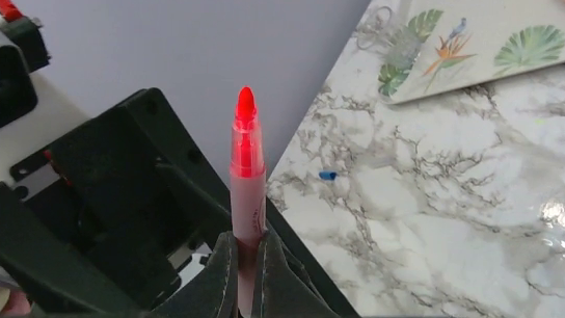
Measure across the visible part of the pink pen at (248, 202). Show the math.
Actual size ~ 1.0 cm
Edge pixels: (231, 202), (264, 202)
Apparent size = 264 - 231 = 33 px
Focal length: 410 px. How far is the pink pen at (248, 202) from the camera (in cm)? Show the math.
Distance = focal length * actual size / apparent size = 410 * 1.0 / 33 = 12.4 cm
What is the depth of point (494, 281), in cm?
37.4
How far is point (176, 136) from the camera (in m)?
0.204
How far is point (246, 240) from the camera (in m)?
0.130
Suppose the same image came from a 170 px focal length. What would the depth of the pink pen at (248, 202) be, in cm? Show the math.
Distance = focal length * actual size / apparent size = 170 * 1.0 / 33 = 5.2 cm
